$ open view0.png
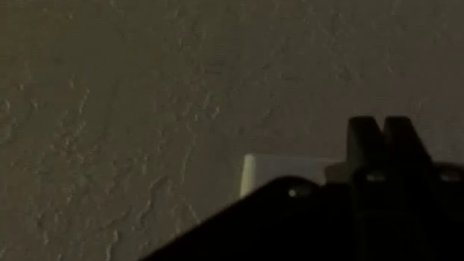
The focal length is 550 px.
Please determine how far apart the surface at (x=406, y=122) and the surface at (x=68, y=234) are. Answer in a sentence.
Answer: The surface at (x=406, y=122) and the surface at (x=68, y=234) are 11.2 cm apart.
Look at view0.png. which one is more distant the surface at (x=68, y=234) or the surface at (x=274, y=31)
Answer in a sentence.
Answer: Between the surface at (x=68, y=234) and the surface at (x=274, y=31), the object deeper in the scene is the surface at (x=274, y=31).
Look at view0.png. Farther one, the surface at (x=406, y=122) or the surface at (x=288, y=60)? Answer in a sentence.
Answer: When the surface at (x=406, y=122) and the surface at (x=288, y=60) are compared by camera distance, the farther is the surface at (x=288, y=60).
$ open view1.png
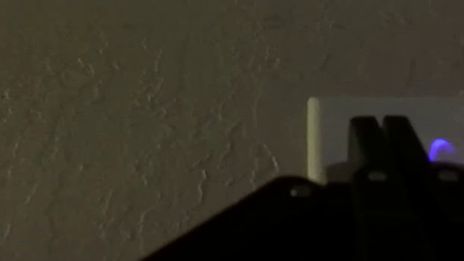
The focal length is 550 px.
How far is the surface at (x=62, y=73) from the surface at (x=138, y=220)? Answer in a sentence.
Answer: A string stretched from the surface at (x=62, y=73) to the surface at (x=138, y=220) would measure 7.8 cm.
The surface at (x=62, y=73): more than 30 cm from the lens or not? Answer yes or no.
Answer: No.
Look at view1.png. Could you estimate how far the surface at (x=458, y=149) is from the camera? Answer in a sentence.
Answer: The surface at (x=458, y=149) is at a depth of 19.9 cm.
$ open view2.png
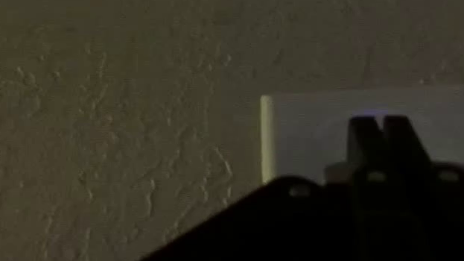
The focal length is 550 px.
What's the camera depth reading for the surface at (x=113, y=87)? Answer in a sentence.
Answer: The camera depth at the surface at (x=113, y=87) is 22.0 cm.
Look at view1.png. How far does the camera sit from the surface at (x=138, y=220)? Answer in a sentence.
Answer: The depth of the surface at (x=138, y=220) is 19.6 cm.
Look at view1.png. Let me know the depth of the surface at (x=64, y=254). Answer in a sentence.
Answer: The z-distance from the camera to the surface at (x=64, y=254) is 19.2 cm.
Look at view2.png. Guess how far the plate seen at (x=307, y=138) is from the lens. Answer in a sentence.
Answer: The plate seen at (x=307, y=138) lies at roughly 19.5 cm from the camera.
